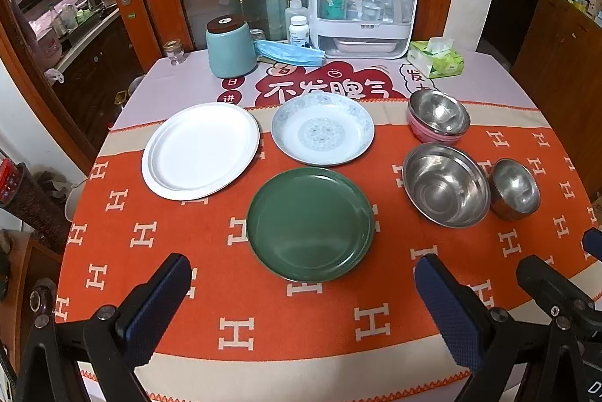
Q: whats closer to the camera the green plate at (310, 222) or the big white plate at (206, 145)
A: green plate
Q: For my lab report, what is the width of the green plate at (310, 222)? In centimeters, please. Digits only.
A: 17.7
